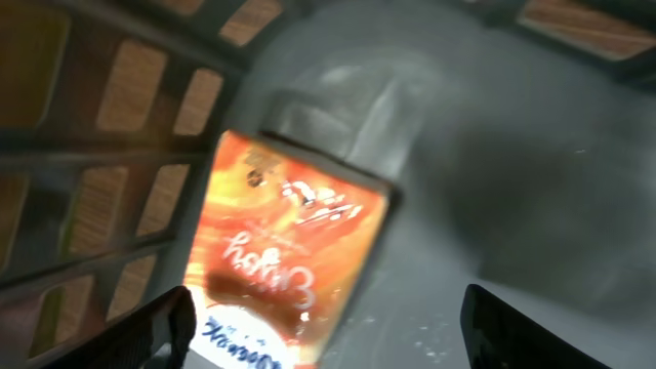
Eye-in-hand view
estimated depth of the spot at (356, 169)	11.5 cm.
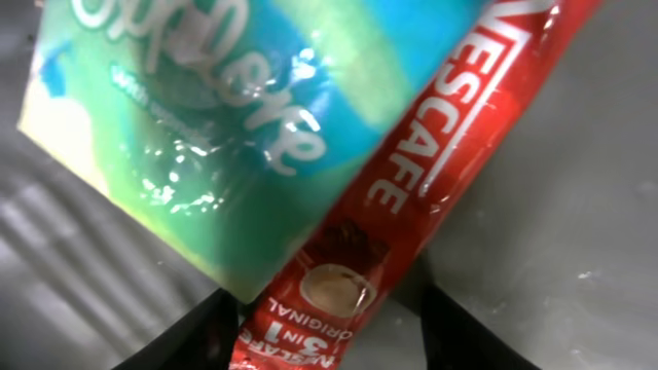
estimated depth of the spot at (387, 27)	3.7 cm.
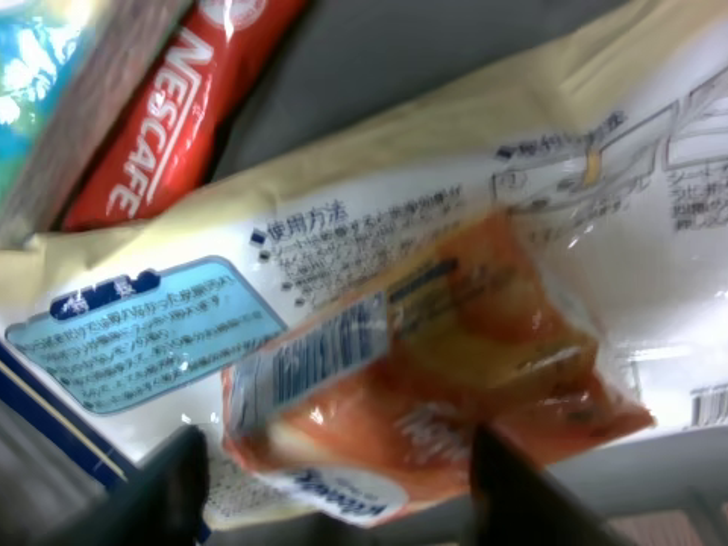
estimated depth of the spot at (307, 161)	9.3 cm.
